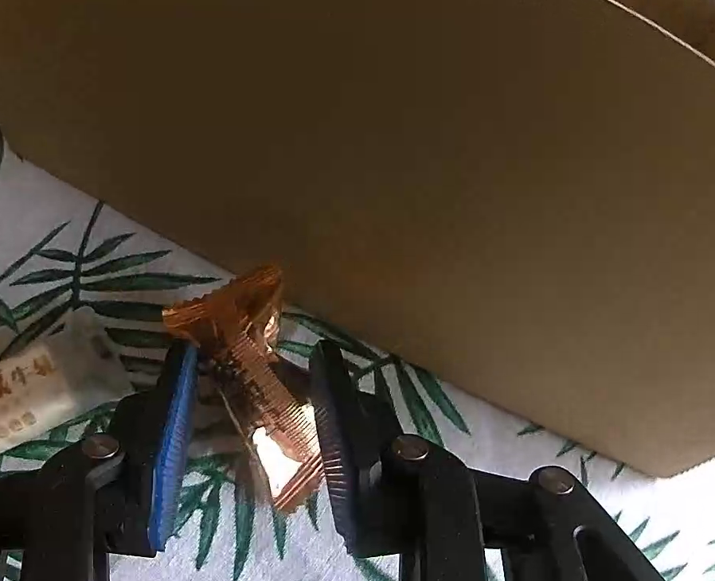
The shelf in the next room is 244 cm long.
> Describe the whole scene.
A black two-jawed gripper is positioned around a small packet in a shiny wrapper. Another packet lies off to the left on a white cloth with green leaves. A large plain brown surface fills much of the upper part of the view.
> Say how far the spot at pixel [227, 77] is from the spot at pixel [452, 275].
about 68 mm
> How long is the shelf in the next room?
The shelf in the next room is 244 cm long.
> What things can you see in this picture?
There is a shiny copper-coloured wrapped packet, a pale packet, a large brown cardboard-like object, a leaf-patterned cloth and a black gripper.
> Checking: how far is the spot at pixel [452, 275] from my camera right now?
about 115 mm
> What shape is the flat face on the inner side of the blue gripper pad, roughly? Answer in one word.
Rectangular
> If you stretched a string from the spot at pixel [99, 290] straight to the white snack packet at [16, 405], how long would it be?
about 52 mm
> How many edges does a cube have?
A cube has twelve edges.
